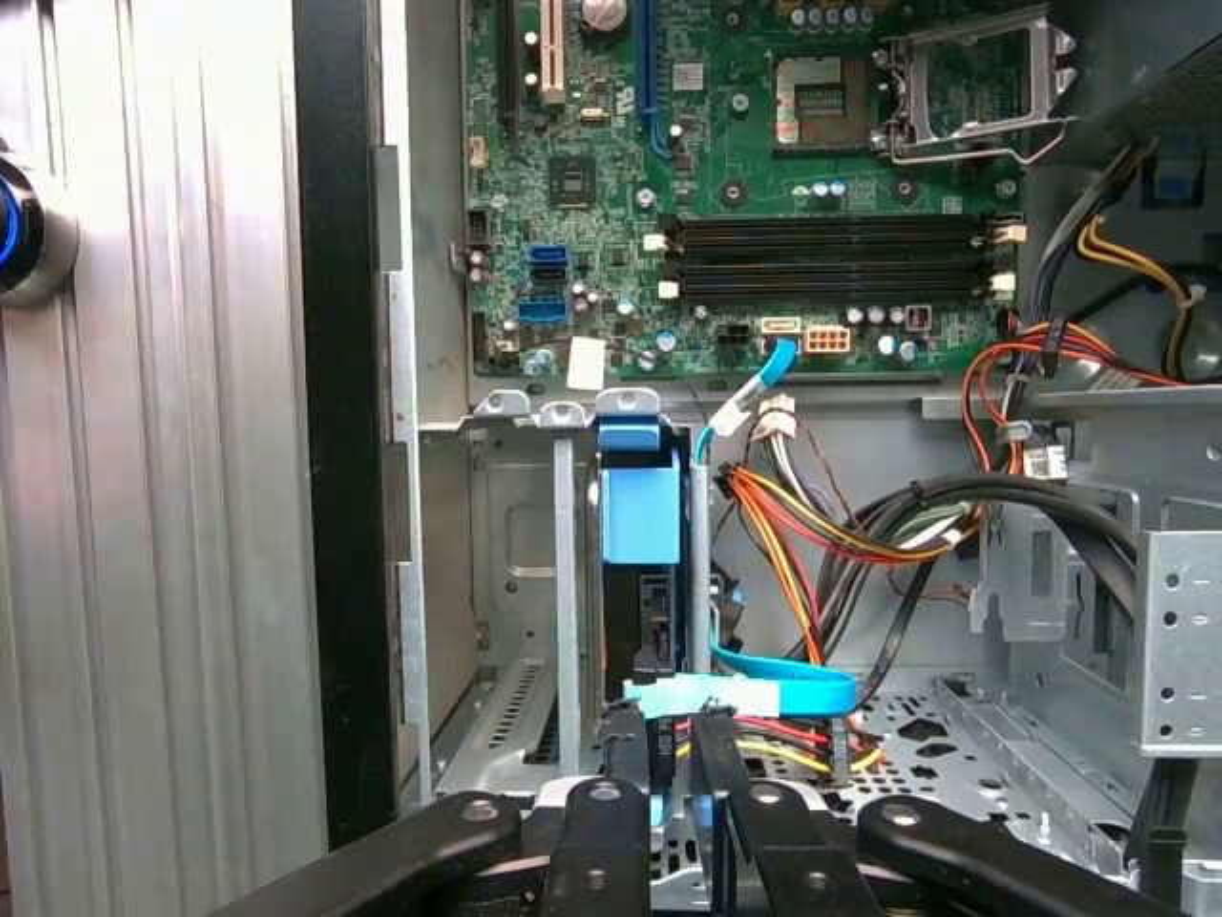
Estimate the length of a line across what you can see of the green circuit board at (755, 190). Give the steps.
Real span ≈ 24.8 cm
Edge pixels: (468, 190), (1020, 190)
Apparent span = 1020 - 468 = 552 px
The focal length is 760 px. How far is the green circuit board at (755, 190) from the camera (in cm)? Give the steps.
Depth = focal length * real span / apparent span = 760 * 24.8 / 552 = 34.1 cm
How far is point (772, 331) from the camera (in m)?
0.339
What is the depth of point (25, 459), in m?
0.385
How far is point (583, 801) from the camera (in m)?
0.111
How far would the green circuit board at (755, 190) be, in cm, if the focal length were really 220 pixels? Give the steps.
Depth = focal length * real span / apparent span = 220 * 24.8 / 552 = 9.9 cm
